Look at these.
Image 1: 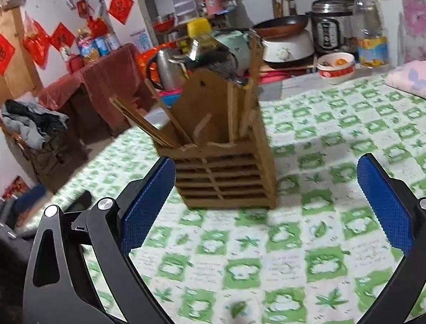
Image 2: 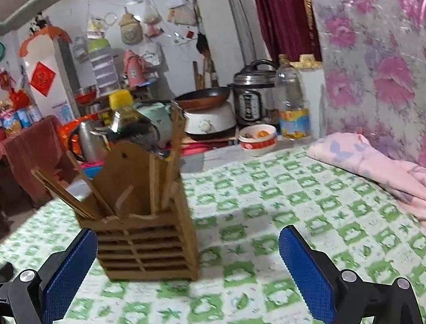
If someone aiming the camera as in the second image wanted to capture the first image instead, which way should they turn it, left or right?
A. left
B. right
A.

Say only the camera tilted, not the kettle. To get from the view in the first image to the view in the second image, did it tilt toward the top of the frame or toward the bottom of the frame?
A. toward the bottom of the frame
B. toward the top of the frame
B.

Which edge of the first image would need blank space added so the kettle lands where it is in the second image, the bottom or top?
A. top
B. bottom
A.

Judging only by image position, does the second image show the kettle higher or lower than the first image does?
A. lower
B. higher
A.

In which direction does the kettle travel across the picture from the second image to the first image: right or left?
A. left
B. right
B.

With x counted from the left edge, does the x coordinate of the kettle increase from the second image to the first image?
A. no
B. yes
B.

